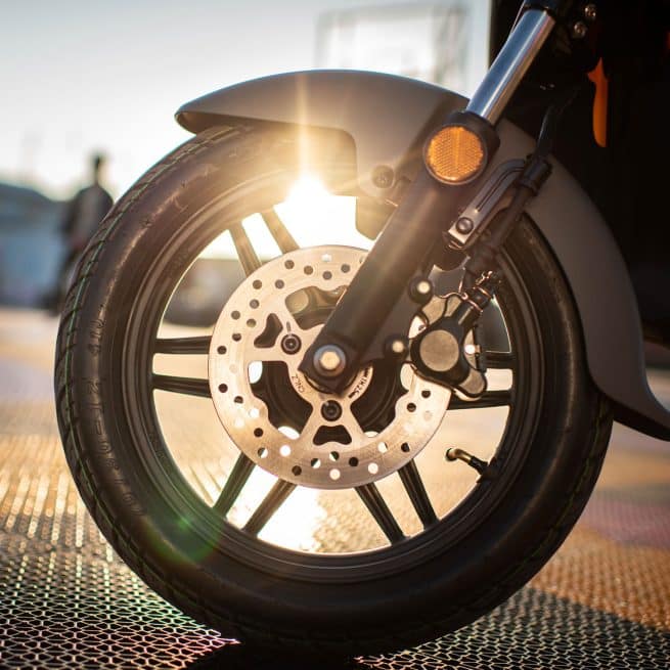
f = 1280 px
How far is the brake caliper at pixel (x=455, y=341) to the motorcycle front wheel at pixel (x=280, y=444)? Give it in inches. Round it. 7 inches
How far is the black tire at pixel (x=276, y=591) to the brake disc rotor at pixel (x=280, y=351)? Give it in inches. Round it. 8 inches
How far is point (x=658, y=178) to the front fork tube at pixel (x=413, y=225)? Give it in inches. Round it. 12 inches
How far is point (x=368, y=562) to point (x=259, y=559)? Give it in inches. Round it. 4 inches
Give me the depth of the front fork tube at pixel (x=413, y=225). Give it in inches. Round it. 42 inches
